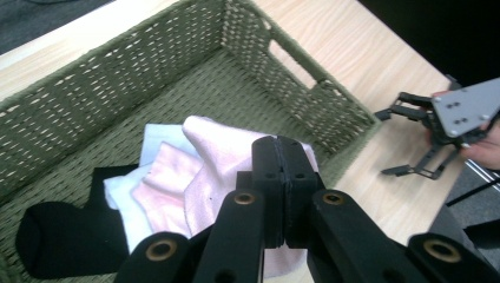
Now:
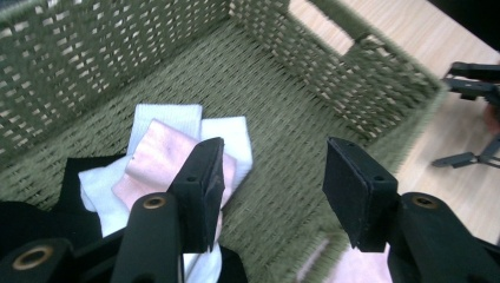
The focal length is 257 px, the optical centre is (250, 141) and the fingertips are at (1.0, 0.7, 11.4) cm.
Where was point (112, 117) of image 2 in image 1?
[126, 133]
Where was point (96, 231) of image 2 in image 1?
[120, 224]
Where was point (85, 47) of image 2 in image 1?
[109, 84]
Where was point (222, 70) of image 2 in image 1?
[215, 93]
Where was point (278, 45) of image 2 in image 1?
[261, 74]
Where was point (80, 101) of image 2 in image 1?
[101, 121]
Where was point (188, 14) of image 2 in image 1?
[187, 49]
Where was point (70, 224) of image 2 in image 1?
[101, 219]
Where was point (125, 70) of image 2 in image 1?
[136, 95]
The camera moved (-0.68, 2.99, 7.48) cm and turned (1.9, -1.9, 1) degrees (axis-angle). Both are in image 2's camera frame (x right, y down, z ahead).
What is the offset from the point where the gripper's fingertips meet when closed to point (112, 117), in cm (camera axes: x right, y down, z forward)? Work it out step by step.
In image 1: (126, 133)
Lens distortion: small
Corrected for the turn = (126, 133) rotated by (-1.9, 1.9, -1) degrees = (136, 144)
Parallax in y = 144 - 117 = 27 px
Pixels from centre = 144 - 141 = 3 px
Depth = (focal length × move down - pixels from centre × move ahead) / parallax = (257 × 2.99 - 3 × 7.48) / 27 = (768.43 - 22.44) / 27 = 745.99 / 27 = 27.6 cm
Right of the camera = (x - centre x) × depth / focal length = (112 - 250) × 27.6 / 257 = -14.8 cm
Down from the camera = (y - centre y) × depth / focal length = (117 - 141) × 27.6 / 257 = -2.6 cm
Offset = (right, down, depth) - fingertips = (-14.8, -2.6, 27.6) - (1.0, 0.7, 11.4) = (-15.8, -3.3, 16.2) cm
Is that point where the fingertips would close? no
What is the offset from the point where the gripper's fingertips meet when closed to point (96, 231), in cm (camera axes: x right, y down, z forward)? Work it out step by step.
In image 1: (120, 224)
Lens distortion: small
Corrected for the turn = (120, 224) rotated by (-1.9, 1.9, -1) degrees = (131, 234)
Parallax in x = 131 - 96 = 35 px
Pixels from centre = 131 - 250 = -119 px
Depth = (focal length × move right - pixels from centre × move ahead) / parallax = (257 × (-0.68) - (-119) × 7.48) / 35 = (-174.76 - (-890.12)) / 35 = 715.36 / 35 = 20.4 cm
Right of the camera ≈ -12.4 cm
Down from the camera ≈ 7.2 cm
Offset = (right, down, depth) - fingertips = (-12.4, 7.2, 20.4) - (1.0, 0.7, 11.4) = (-13.4, 6.5, 9.0) cm
Is that point where the fingertips would close? no
